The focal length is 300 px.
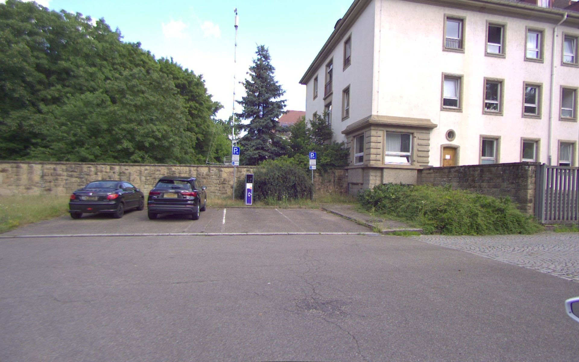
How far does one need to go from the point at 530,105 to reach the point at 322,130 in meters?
15.0

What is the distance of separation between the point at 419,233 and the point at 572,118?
19217 mm

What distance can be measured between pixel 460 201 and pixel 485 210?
2.79ft

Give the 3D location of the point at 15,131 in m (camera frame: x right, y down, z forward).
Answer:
(-27.11, -4.90, 29.15)

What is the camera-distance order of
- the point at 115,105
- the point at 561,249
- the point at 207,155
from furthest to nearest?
1. the point at 207,155
2. the point at 115,105
3. the point at 561,249

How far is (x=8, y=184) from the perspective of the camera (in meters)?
16.5

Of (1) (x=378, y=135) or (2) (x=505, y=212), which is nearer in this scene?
(2) (x=505, y=212)

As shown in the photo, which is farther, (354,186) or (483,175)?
(354,186)

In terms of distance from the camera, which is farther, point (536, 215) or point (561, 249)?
point (536, 215)

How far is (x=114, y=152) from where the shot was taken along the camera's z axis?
26478mm

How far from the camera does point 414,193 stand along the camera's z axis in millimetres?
12398

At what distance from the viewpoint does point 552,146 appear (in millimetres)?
19957

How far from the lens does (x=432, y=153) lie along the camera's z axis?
18207mm

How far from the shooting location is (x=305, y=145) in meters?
20.9

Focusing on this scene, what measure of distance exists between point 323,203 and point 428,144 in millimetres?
7443

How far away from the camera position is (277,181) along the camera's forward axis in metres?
16.8

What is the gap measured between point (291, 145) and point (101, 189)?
42.3ft

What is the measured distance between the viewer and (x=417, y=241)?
788cm

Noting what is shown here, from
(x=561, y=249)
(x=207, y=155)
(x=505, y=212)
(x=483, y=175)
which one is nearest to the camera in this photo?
(x=561, y=249)

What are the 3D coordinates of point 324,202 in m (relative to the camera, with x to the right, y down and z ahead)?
(1.86, 1.06, 17.15)

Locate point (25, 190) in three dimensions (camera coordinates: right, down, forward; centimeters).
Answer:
(-1494, 38, 1668)

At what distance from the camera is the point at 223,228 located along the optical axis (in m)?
9.26

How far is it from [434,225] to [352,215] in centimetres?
314
